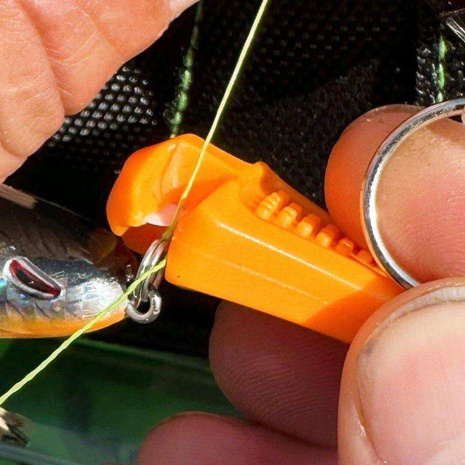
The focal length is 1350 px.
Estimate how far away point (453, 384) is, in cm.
10.8
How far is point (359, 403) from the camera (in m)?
0.111
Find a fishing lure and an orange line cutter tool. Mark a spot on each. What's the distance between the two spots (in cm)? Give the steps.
Fishing lure: at (10, 275), depth ≈ 13.7 cm
Orange line cutter tool: at (247, 237), depth ≈ 11.7 cm
Difference in the image plane ≈ 2.3 cm
Depth difference = 13.7 − 11.7 = 2.0 cm
Total distance = √(difference in the image plane² + depth difference²) = √(2.3² + 2.0²) = 3.0 cm
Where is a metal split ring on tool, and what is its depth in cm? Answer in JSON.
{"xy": [448, 114], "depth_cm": 11.7}
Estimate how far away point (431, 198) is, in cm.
12.2
